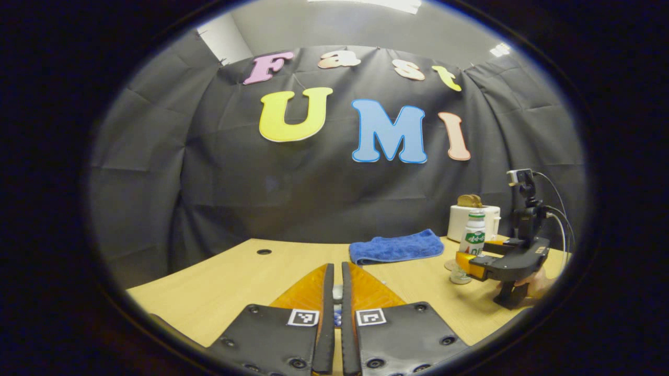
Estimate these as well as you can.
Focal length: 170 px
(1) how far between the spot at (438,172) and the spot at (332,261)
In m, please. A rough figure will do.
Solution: 0.64 metres
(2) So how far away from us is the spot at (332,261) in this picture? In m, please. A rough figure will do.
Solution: 0.52 metres
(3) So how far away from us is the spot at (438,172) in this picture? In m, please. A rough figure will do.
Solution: 0.70 metres
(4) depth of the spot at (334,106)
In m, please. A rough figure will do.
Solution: 0.66 metres
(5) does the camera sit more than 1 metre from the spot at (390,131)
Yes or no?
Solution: no
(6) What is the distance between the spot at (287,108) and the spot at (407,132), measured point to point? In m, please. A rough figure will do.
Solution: 0.57 metres
